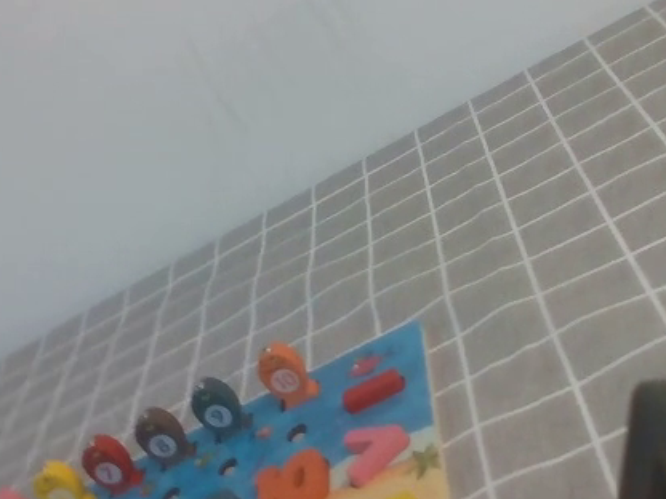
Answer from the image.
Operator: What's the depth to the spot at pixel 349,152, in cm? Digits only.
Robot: 77.8
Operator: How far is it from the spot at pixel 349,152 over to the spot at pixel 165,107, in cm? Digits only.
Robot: 15.0
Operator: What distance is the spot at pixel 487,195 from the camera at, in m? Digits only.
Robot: 0.610
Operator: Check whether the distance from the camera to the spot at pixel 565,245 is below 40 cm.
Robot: no
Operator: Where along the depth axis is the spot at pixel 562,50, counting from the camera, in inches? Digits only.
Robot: 28.6
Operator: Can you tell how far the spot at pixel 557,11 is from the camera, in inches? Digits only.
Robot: 28.2
